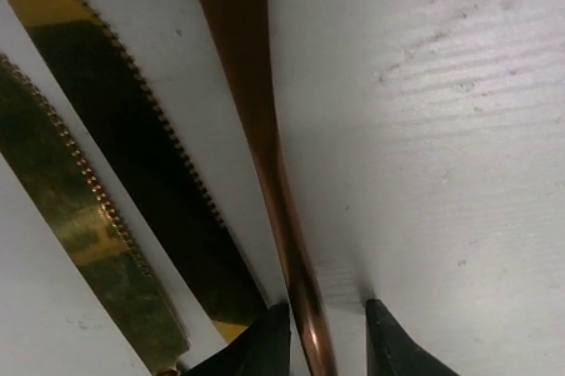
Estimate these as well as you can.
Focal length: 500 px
Suppose the image were accidentally flipped horizontally. Would the dark-bladed knife near (131, 155) then show up to the right or left of the gold knife near (41, 181)? Return JSON.
Answer:
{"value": "left"}
To measure how far the dark-bladed knife near (131, 155) is from the gripper, holding the tape's zero end at the gripper, which way would the tape run as seen from the camera, left or right? Return JSON.
Answer:
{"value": "left"}
Suppose a camera move to centre the gold knife near (41, 181) is too small. Which side of centre will the gold knife near (41, 181) still be on, right or left? Return JSON.
Answer:
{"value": "left"}
